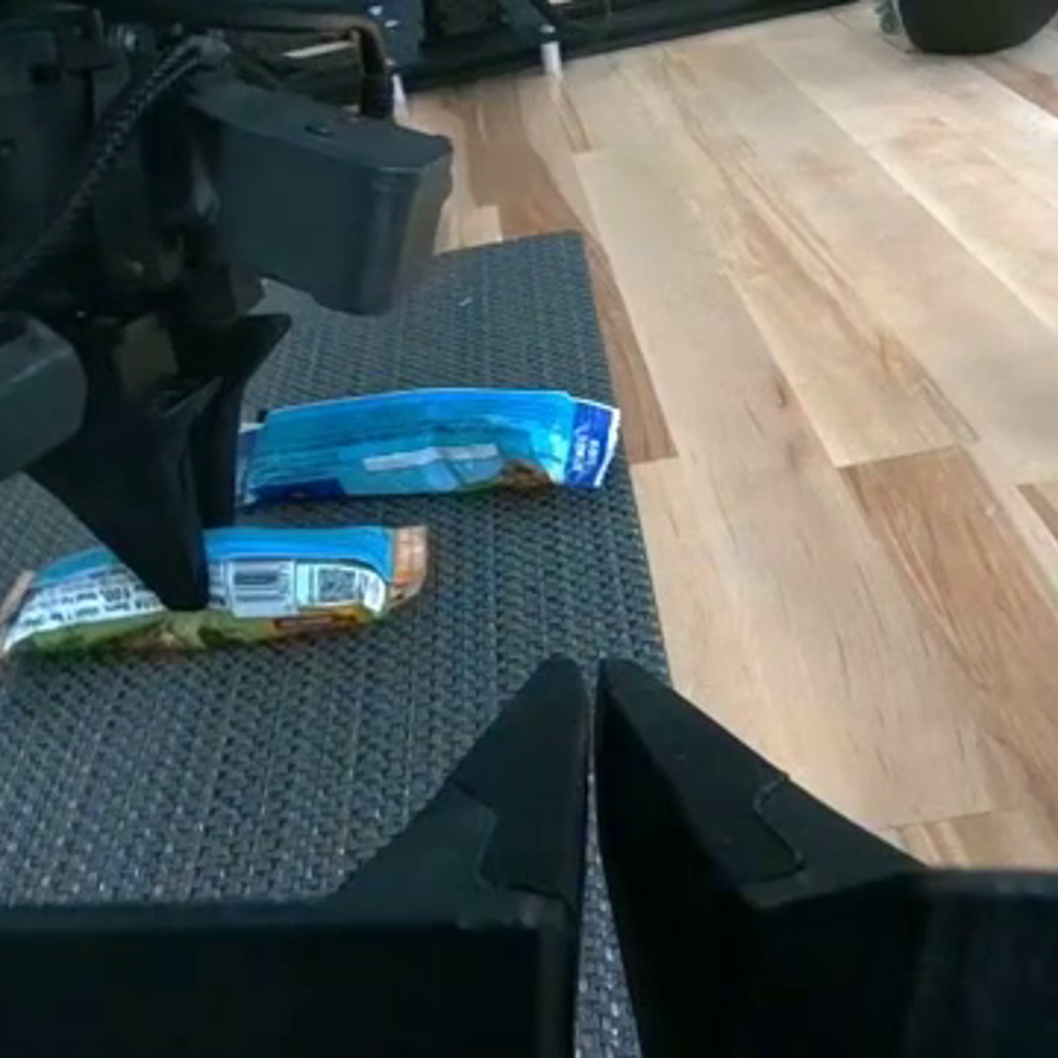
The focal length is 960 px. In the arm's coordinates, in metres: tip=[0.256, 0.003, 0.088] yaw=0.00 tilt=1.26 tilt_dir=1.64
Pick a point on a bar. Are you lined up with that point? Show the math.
Bar: pixel (216, 589)
Going straight down, the gripper lands: below the image
Error right in the image ≈ -0.106 m
Error up in the image ≈ 0.124 m
Image right, in the arm's axes = (cos(yaw), sin(yaw)) = (cos(0.00), sin(0.00)) = (1.000, 0.000)
Image up, in the arm's axes = (-sin(yaw), cos(yaw)) = (0.000, 1.000)
Move = error right · image right + error up · image up = -0.106 · (1.000, 0.000) + 0.124 · (0.000, 1.000) = (-0.106, 0.124) m
Goal = tip + move = (0.256, 0.003) + (-0.106, 0.124) = (0.150, 0.127) m
Length of the move = √((-0.106)² + 0.124²) = 0.163 m
Lined up (within 0.02 m)? 0.163 ≥ 0.02, so no
